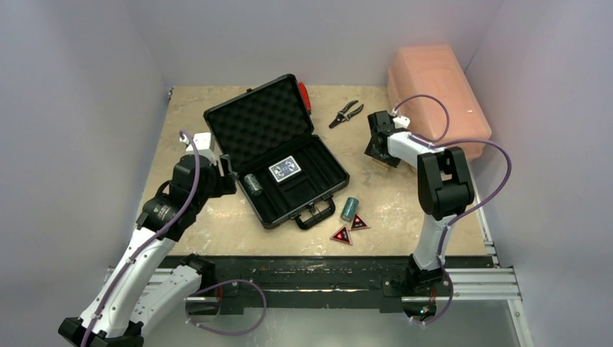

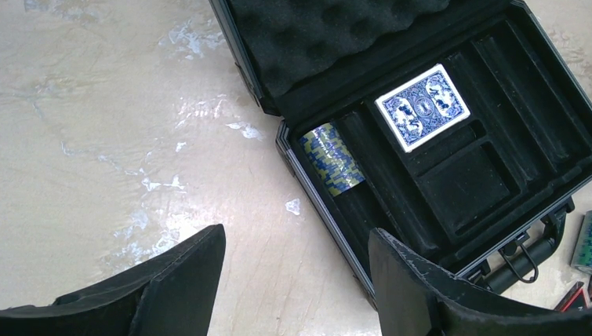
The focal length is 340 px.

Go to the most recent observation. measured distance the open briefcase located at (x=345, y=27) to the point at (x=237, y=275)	26.1 cm
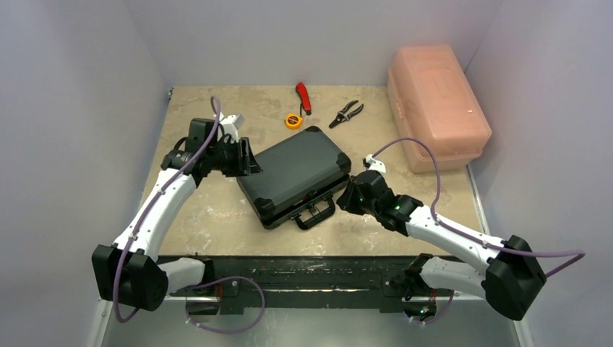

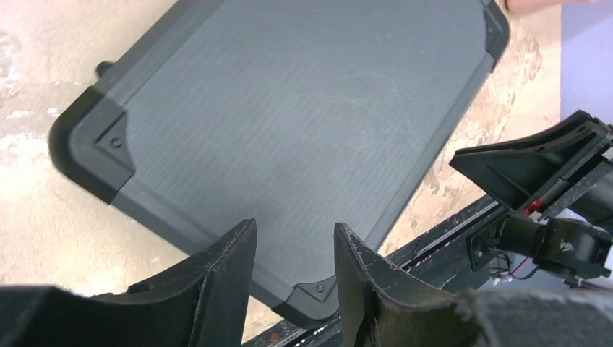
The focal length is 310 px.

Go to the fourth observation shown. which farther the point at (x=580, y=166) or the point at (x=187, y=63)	The point at (x=580, y=166)
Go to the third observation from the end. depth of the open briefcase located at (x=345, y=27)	31.4 cm
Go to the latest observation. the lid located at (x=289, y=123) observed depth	22.1 cm
